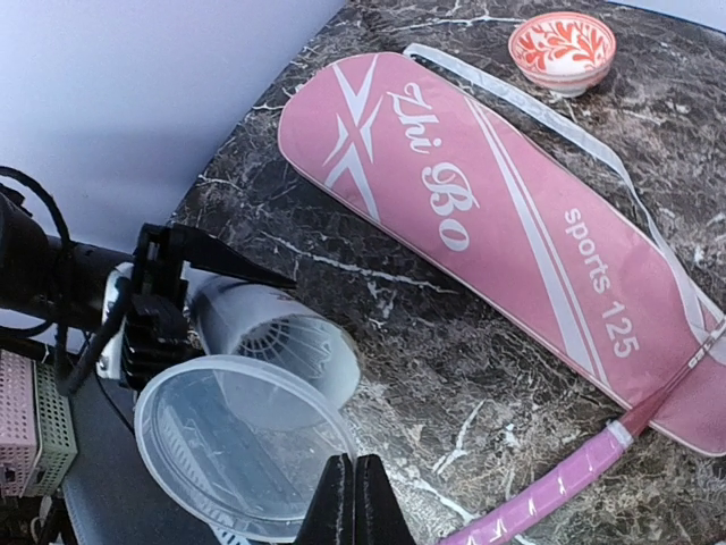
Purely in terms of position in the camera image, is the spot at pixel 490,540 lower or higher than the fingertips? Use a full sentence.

In the camera image, the spot at pixel 490,540 appears lower than the fingertips.

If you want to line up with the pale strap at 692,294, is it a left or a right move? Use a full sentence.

Relative to my fingers, the pale strap at 692,294 is on my right.

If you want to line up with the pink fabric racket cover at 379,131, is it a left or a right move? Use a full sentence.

Relative to my fingers, the pink fabric racket cover at 379,131 is on my right.

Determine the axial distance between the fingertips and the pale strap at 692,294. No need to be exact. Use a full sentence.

Projected onto the approach axis, the distance from the fingertips to the pale strap at 692,294 comes to 13 cm.

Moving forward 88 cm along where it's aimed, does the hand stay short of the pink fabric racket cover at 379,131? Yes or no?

No.

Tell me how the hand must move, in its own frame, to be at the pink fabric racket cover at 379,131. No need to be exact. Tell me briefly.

It's 3 cm right, 5 cm up and 43 cm forward.

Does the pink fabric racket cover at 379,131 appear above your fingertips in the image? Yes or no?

Yes.

